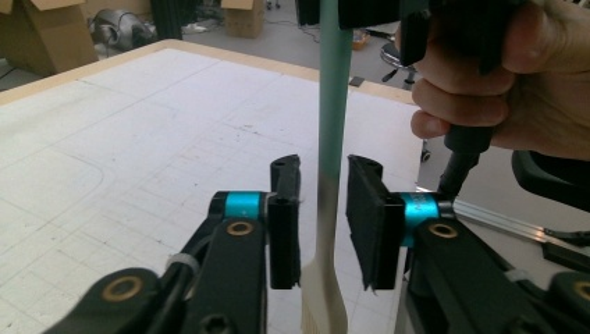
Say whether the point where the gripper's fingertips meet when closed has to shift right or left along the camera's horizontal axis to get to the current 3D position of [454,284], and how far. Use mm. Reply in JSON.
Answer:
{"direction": "right", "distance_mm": 19}

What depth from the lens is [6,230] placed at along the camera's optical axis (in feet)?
0.778

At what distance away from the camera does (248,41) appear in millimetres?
2719

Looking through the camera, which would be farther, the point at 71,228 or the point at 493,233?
the point at 493,233

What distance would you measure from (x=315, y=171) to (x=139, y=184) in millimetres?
173

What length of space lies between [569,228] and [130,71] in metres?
1.565

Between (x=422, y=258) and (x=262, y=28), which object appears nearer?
(x=422, y=258)

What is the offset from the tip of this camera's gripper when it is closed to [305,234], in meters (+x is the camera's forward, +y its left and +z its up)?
(0.142, 0.001, -0.050)

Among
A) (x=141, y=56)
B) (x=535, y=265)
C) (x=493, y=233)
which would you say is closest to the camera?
(x=141, y=56)

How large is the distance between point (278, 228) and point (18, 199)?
30.3 cm

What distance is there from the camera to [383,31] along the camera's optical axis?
309.6cm

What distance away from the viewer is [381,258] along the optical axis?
77 millimetres

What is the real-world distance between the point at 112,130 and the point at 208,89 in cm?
15.3

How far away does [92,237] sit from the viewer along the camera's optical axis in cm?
23.8

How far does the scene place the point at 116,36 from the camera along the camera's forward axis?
2.134 m

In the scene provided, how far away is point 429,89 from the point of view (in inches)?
6.43

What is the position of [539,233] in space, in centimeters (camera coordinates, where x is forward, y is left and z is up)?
(114.1, -92.9, -25.2)

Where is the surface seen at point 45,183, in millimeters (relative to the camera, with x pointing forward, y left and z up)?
(280, 234, -15)

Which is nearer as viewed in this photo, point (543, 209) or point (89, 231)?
point (89, 231)

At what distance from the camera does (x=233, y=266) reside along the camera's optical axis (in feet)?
0.189

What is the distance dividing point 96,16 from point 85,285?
8.531ft

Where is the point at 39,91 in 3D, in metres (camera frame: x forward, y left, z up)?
(0.420, 0.359, 0.106)

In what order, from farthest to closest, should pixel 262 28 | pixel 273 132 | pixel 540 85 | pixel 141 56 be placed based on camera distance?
pixel 262 28
pixel 141 56
pixel 273 132
pixel 540 85

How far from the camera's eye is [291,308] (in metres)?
0.204

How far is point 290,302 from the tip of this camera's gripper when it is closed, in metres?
0.128

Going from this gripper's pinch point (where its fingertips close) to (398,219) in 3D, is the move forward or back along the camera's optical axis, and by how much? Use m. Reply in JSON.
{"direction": "back", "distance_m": 0.039}

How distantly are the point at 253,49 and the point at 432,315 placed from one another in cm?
271.1
